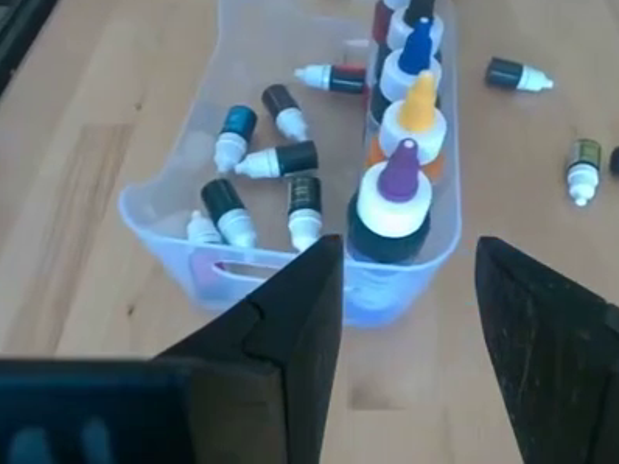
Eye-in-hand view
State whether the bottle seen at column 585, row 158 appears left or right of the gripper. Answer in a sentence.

For alignment with the bottle seen at column 585, row 158, the direction of travel is right.

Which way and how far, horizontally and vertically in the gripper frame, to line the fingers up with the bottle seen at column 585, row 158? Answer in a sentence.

The in-plane displacement from the gripper axis to the bottle seen at column 585, row 158 amounts to 13.1 cm right and 4.1 cm down.

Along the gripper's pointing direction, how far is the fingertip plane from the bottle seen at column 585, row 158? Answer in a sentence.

The remaining forward travel before the fingers are even with the bottle seen at column 585, row 158 is 21.1 cm.

